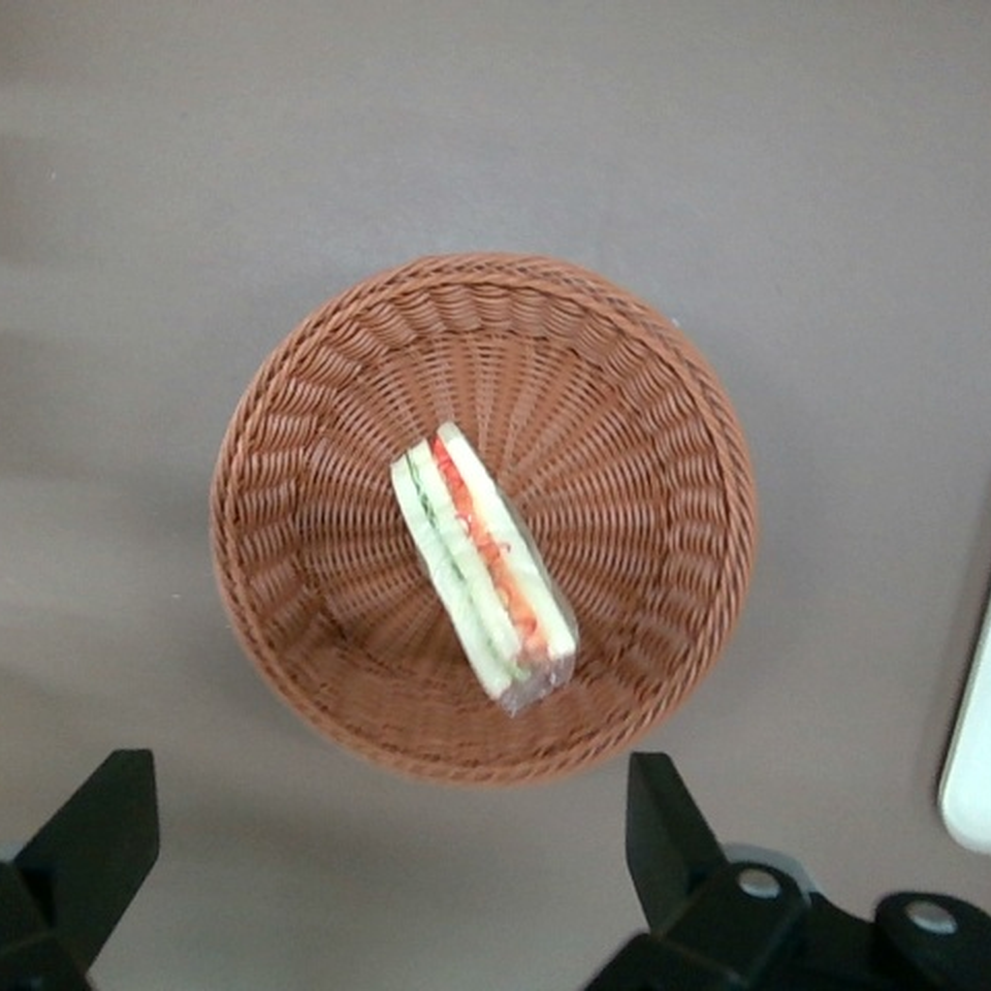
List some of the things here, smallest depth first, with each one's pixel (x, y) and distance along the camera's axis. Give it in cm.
wrapped sandwich: [515, 628], 37.2 cm
brown wicker basket: [622, 451], 46.3 cm

